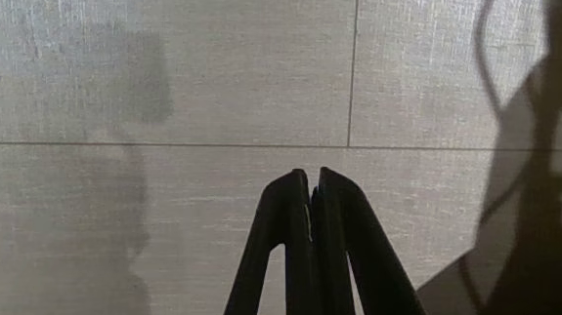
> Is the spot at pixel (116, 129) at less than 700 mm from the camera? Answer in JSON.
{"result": true}
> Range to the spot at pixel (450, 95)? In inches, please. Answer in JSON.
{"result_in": 17.6}
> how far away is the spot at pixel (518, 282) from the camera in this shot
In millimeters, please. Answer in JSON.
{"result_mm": 489}
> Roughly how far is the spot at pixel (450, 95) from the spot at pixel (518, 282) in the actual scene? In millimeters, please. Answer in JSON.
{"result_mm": 159}
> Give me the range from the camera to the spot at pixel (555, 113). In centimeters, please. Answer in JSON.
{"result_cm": 45.4}
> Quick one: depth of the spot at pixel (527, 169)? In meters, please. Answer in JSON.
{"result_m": 0.464}
